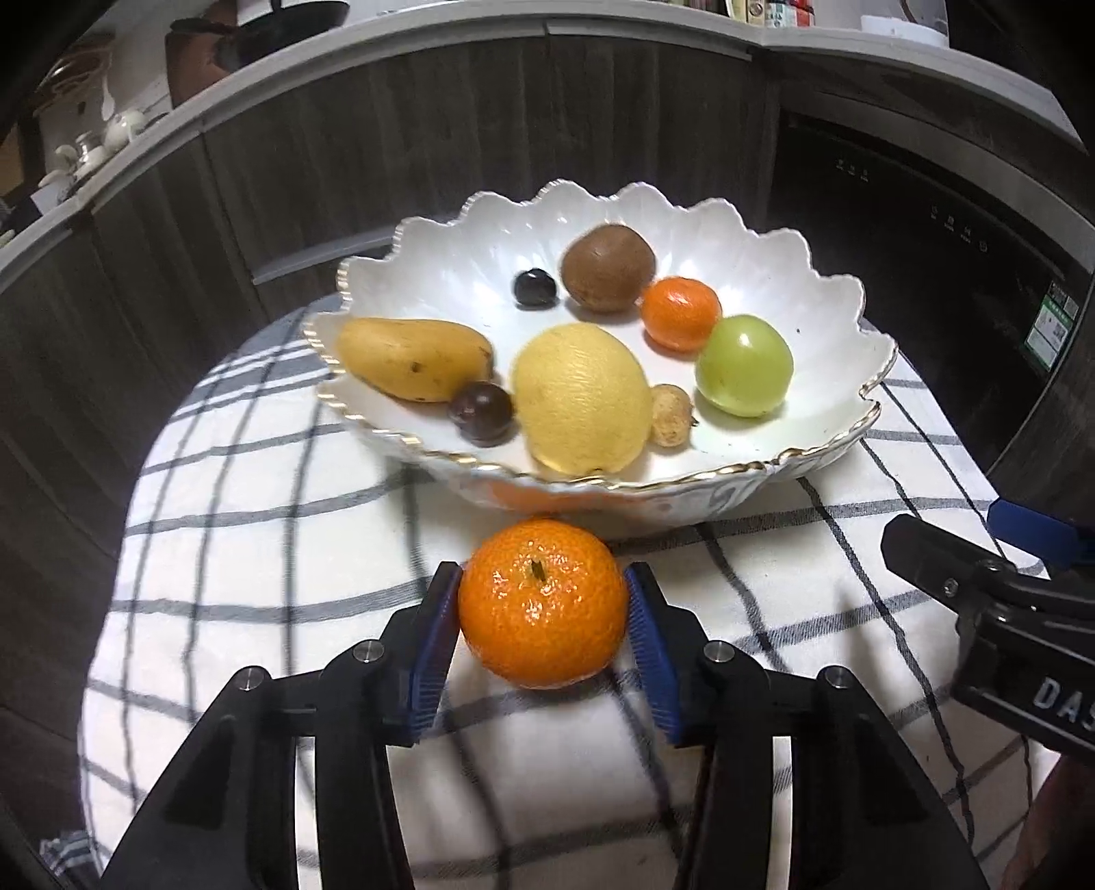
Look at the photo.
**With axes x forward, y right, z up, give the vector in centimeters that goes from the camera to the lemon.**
[14.5, 1.4, 2.1]

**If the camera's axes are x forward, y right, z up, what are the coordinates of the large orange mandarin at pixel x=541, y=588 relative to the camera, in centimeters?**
[9.6, 0.0, -2.9]

